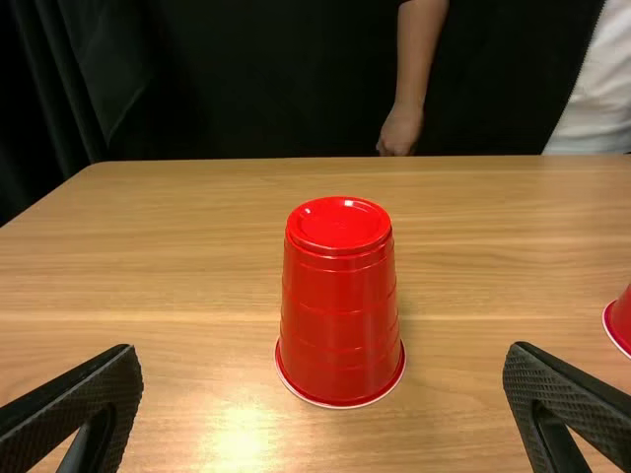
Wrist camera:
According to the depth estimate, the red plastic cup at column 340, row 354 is 235mm from the camera.
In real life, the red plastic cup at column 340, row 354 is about 137mm long.
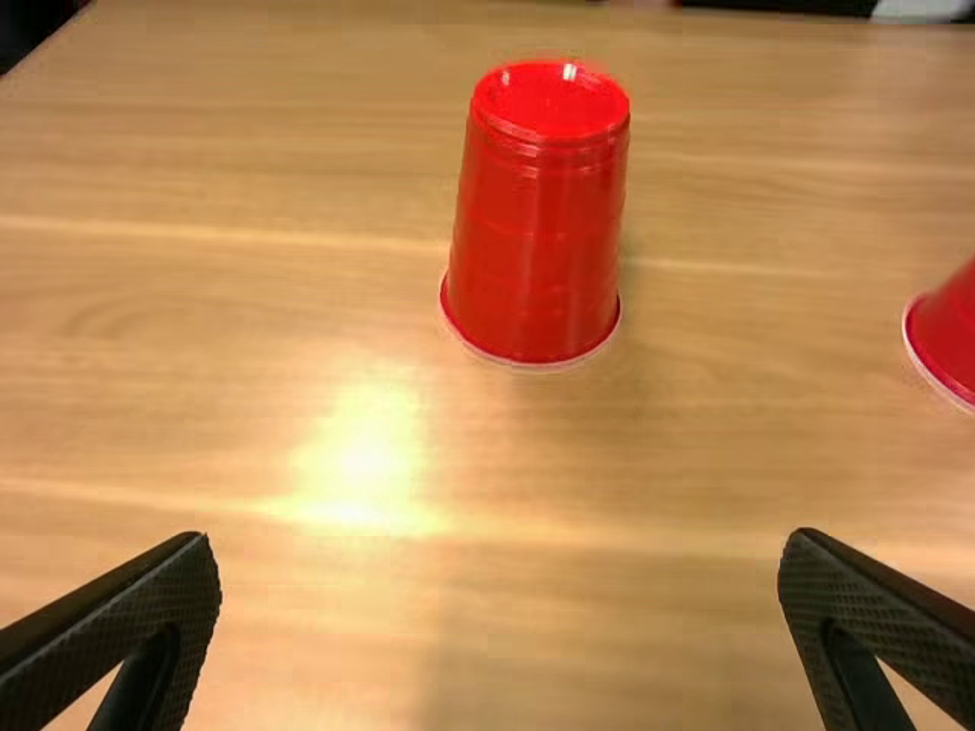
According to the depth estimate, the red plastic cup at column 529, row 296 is 266mm from the camera.
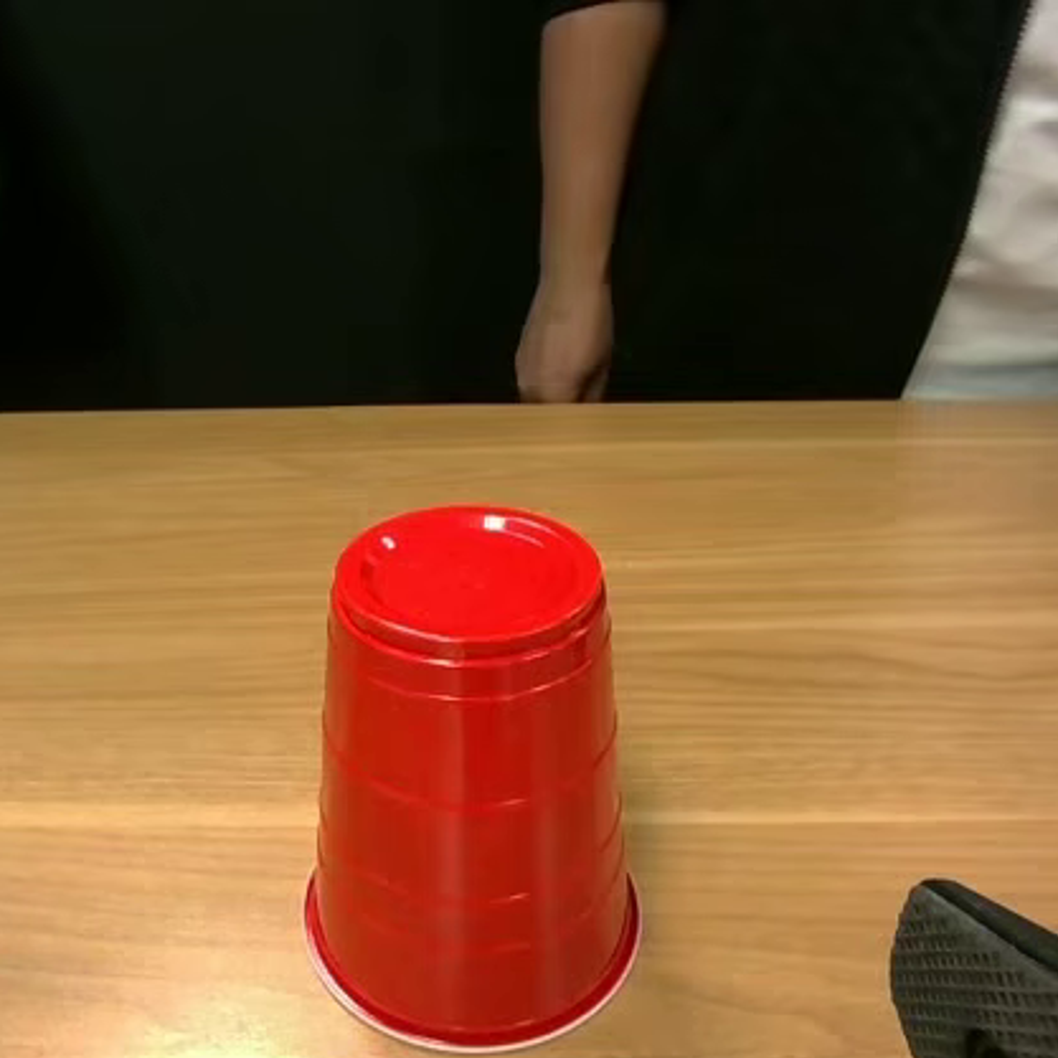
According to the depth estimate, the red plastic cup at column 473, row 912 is 235mm from the camera.
